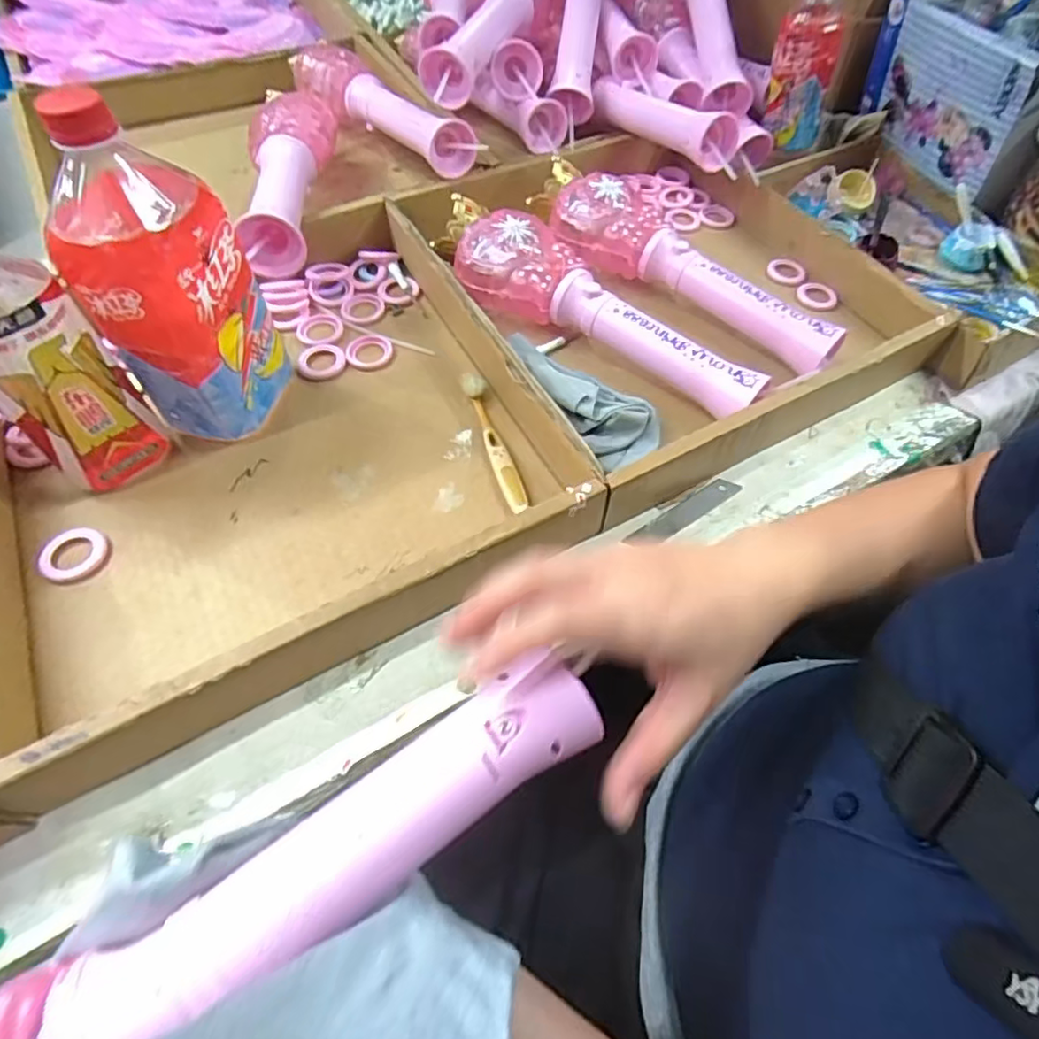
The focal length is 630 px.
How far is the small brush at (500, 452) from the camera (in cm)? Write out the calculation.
Edges: (467, 372), (522, 513)
True size parallel to the image plane ≈ 11.3 cm
Size in pixels = √((522 − 467)² + (513 − 372)²) = 151 px
Depth = focal length × true size / size in pixels = 630 × 11.3 / 151 = 47.1 cm
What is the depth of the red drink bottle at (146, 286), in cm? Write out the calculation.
Edges: (37, 95), (265, 423)
True size parallel to the image plane ≈ 25.3 cm
Size in pixels = √((265 − 37)² + (423 − 95)²) = 399 px
Depth = focal length × true size / size in pixels = 630 × 25.3 / 399 = 39.9 cm
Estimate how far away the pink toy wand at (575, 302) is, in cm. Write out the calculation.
Edges: (464, 227), (736, 413)
True size parallel to the image plane ≈ 27.3 cm
Size in pixels = √((736 − 464)² + (413 − 227)²) = 330 px
Depth = focal length × true size / size in pixels = 630 × 27.3 / 330 = 52.1 cm
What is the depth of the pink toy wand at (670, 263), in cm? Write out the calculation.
Edges: (562, 183), (820, 370)
True size parallel to the image plane ≈ 28.5 cm
Size in pixels = √((820 − 562)² + (370 − 183)²) = 319 px
Depth = focal length × true size / size in pixels = 630 × 28.5 / 319 = 56.3 cm
